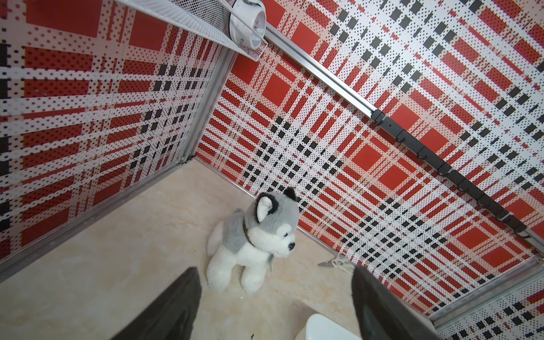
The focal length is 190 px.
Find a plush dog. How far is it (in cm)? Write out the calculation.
Pixel: (254, 237)
Edge pixels: (211, 287), (294, 191)
Span in the image = sqrt((294 - 211)^2 + (287 - 191)^2) = 127 px
Physical span: about 24.9 cm
Distance from the camera = focal length * physical span / span in the image = 190 * 24.9 / 127 = 37.3 cm
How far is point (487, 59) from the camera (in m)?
0.48
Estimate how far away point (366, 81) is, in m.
0.55
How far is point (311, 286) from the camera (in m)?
0.55
